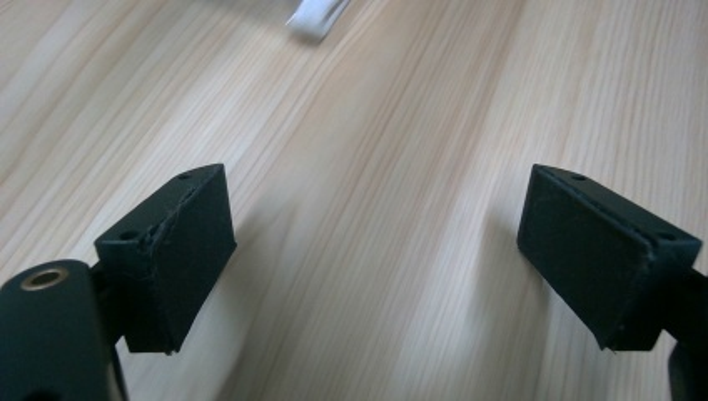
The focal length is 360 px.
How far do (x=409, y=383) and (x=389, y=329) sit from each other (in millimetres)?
13

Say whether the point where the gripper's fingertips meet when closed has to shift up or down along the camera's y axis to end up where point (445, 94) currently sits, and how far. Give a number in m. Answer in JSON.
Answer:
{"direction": "up", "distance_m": 0.031}

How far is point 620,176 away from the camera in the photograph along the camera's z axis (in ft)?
0.368

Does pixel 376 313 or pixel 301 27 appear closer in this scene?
pixel 376 313

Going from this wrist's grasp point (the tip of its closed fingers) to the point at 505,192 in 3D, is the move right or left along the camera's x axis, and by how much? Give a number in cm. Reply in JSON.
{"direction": "right", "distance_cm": 3.9}

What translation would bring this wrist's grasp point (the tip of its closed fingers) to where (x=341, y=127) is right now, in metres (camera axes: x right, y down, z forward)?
(-0.009, -0.018, 0.006)

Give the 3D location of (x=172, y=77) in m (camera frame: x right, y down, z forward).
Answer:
(-0.061, -0.041, 0.121)

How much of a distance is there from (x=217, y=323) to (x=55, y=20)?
127 mm

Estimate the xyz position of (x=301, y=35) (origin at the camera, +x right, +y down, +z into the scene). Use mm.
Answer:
(-19, -60, 131)

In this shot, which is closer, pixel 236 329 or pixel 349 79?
pixel 236 329

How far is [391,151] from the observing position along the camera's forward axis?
0.361ft

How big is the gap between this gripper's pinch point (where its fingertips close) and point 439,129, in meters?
0.030

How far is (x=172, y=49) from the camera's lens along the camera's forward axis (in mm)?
126

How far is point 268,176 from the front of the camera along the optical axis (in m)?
0.106

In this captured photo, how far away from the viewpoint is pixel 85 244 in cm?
9.6

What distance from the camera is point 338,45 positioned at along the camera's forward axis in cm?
13.0

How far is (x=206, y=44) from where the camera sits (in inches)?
5.00

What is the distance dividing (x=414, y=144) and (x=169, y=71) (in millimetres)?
86

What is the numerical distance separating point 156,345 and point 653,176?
0.142 metres

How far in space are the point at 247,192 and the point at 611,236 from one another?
0.086 m

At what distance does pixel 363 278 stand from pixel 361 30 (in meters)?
0.092

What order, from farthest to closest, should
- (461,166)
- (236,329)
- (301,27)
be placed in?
(301,27)
(461,166)
(236,329)

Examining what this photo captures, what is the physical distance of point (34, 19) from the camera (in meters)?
0.129

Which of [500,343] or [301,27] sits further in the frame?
[301,27]

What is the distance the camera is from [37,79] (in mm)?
119

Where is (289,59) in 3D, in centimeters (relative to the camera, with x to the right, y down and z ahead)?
(-2.2, -4.9, 12.6)

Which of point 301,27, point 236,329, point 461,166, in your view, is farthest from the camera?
point 301,27
